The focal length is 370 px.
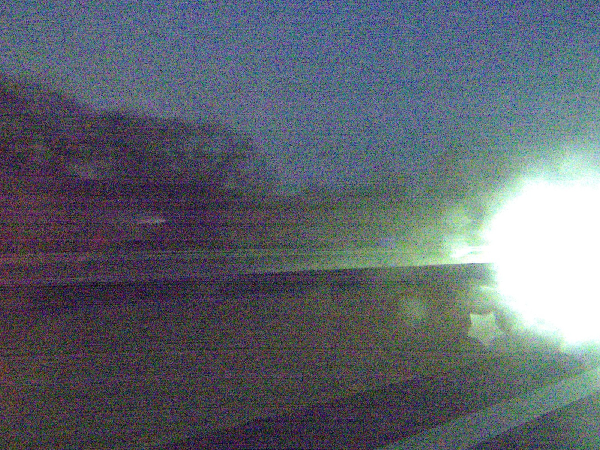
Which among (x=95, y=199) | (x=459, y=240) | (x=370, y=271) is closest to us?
(x=370, y=271)

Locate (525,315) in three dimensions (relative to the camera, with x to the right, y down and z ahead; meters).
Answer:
(3.29, 1.26, 5.46)

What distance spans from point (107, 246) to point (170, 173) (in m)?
13.6

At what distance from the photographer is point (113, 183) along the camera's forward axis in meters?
24.3

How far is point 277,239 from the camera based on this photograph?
31383mm

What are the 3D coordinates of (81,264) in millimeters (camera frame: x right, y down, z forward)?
(-13100, 2293, 21742)

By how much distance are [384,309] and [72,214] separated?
2452 cm

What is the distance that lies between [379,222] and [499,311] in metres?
33.1

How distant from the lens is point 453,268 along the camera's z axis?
7.81m

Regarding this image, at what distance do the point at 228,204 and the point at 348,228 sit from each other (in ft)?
40.4

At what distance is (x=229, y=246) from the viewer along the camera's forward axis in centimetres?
2695

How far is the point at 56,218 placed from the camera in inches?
889

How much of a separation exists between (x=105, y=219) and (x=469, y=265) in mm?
23123

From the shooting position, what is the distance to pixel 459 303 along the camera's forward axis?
472cm

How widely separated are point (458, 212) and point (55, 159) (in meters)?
41.8

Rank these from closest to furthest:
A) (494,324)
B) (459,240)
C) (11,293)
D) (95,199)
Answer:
1. (11,293)
2. (494,324)
3. (95,199)
4. (459,240)

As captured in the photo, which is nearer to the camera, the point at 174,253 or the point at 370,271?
the point at 370,271

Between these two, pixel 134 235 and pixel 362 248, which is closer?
pixel 134 235

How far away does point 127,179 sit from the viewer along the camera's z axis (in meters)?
24.8

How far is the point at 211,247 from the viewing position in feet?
86.4

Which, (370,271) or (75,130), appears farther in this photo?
(75,130)

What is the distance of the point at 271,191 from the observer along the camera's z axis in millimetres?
31119

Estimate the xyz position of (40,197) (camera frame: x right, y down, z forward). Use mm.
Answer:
(-15676, -1603, 21905)
